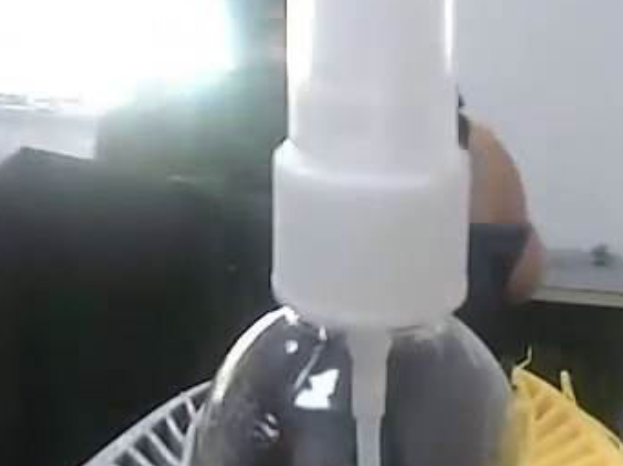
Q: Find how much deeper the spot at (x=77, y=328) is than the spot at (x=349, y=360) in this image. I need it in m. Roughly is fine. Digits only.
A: 0.6
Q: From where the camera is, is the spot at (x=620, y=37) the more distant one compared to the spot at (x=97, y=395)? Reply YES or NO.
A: YES
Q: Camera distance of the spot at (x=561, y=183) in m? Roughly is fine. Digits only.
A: 1.7
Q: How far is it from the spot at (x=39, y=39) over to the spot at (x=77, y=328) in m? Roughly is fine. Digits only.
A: 2.0
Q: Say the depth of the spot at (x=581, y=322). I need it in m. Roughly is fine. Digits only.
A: 1.5
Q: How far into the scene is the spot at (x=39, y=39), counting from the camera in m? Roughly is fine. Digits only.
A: 2.4
